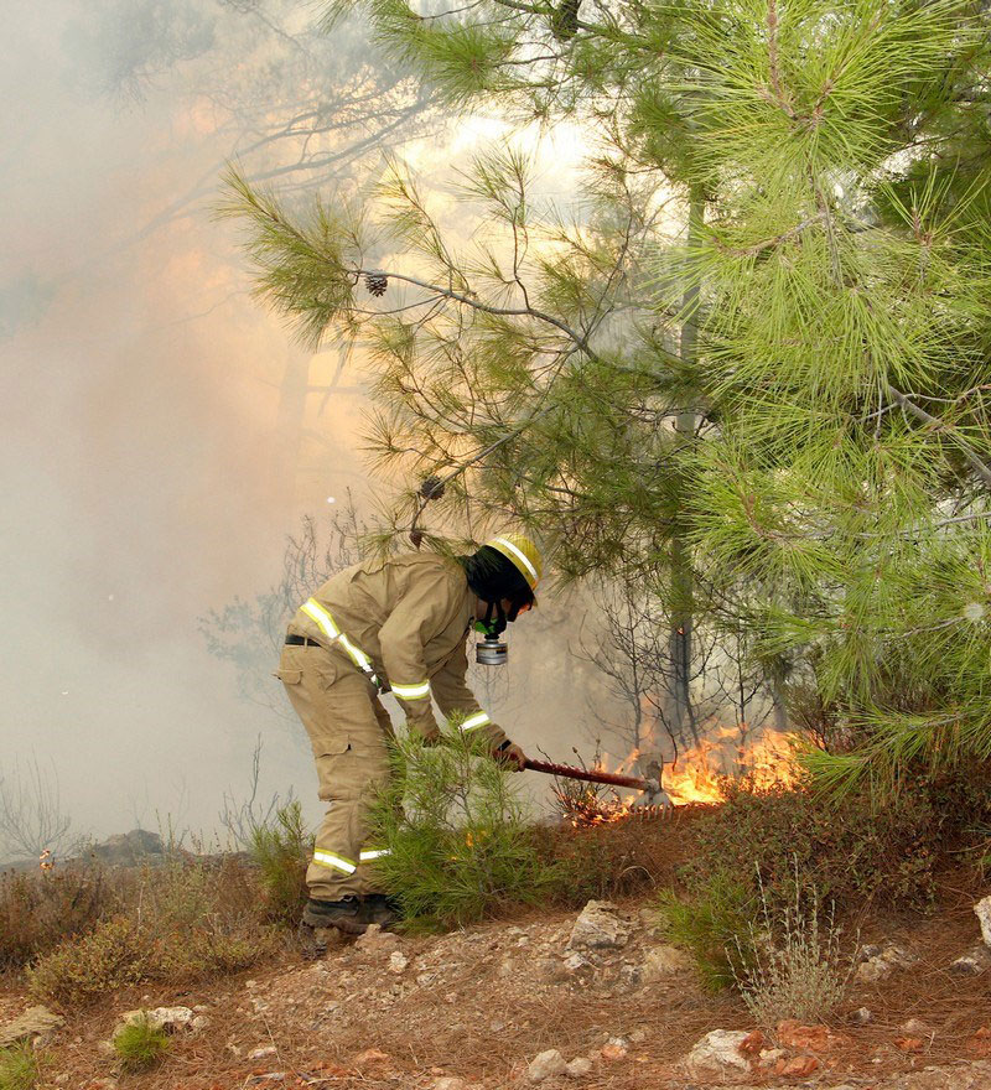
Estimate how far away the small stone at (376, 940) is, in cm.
400.8
